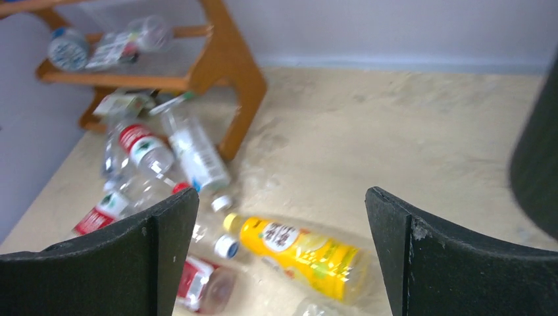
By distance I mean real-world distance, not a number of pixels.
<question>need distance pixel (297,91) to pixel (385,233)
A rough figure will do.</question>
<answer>48 cm</answer>
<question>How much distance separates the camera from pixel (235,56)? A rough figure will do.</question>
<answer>49 cm</answer>
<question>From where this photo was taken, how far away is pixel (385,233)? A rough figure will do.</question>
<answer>12 cm</answer>
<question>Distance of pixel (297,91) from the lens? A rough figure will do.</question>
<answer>57 cm</answer>
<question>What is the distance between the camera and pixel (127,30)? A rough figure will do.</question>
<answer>57 cm</answer>
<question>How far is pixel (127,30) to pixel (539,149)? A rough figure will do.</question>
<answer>68 cm</answer>
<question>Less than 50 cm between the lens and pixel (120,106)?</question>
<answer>no</answer>
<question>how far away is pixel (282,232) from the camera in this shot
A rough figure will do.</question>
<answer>37 cm</answer>
